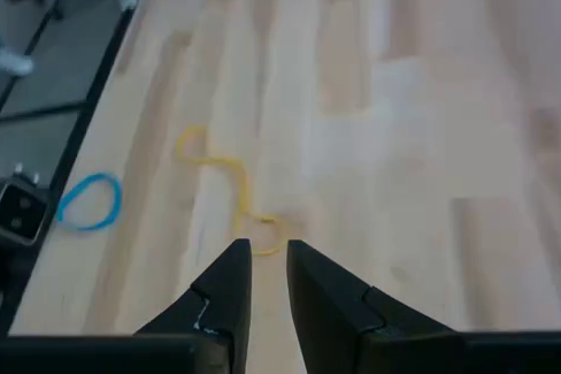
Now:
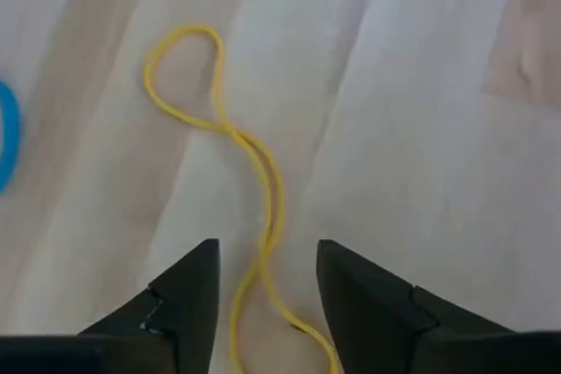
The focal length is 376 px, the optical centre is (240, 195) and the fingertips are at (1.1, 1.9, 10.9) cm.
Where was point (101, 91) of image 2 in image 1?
[157, 164]
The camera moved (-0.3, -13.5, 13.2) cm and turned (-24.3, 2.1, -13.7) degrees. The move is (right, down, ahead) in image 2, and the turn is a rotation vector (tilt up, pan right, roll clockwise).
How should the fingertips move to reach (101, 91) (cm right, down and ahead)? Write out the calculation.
Match in image 1: (157, 164)
Lens distortion: small
Corrected for the turn = (157, 164) rotated by (24.3, -2.1, 13.7) degrees = (161, -39)
Disparity in y = -39 − 91 = -130 px
Pixels from centre = -39 − 195 = -234 px
Depth = (focal length × move down − pixels from centre × move ahead) / disparity = (376 × (-13.5) − (-234) × 13.2) / (-130) = (-5076 − (-3088.8)) / (-130) = -1987.2 / (-130) = 15.3 cm
Right of the camera = (x − centre x) × depth / focal length = (101 − 240) × 15.3 / 376 = -5.7 cm
Down from the camera = (y − centre y) × depth / focal length = (91 − 195) × 15.3 / 376 = -4.2 cm
From the fingertips = (right, down, depth) − fingertips = (-5.7, -4.2, 15.3) − (1.1, 1.9, 10.9) = (-6.8, -6.1, 4.4) cm
Between the fingers? no
